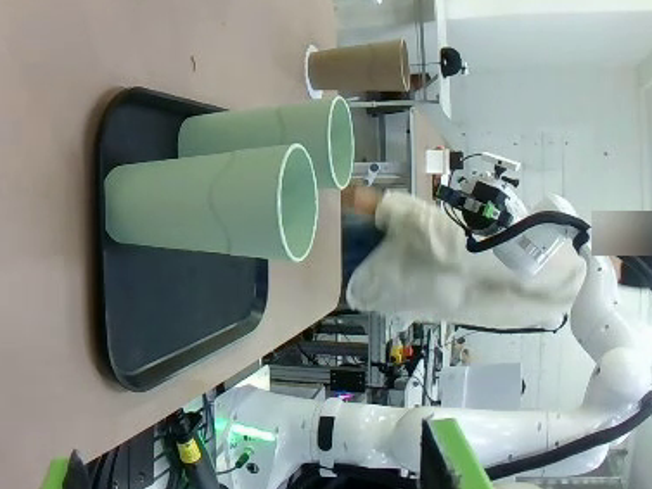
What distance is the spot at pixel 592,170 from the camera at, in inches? 145.8in.
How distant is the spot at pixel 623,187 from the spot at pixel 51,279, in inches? roughly 153.2in
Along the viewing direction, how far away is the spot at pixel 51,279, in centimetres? 42.6cm.
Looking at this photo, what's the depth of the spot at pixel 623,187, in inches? Somewhere near 145.0in.
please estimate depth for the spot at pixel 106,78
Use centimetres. Depth: 47.7cm.
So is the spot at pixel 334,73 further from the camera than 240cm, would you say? No.
